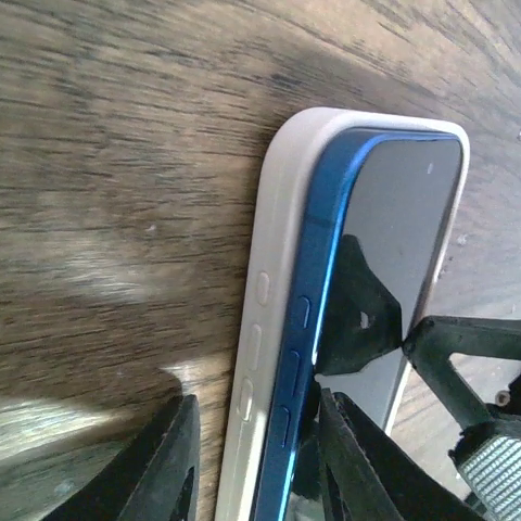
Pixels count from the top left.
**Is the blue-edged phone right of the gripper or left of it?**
right

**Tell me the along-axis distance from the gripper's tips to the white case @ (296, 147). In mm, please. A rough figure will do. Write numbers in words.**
eight millimetres

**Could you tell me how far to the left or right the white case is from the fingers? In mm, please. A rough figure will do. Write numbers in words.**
right seven millimetres

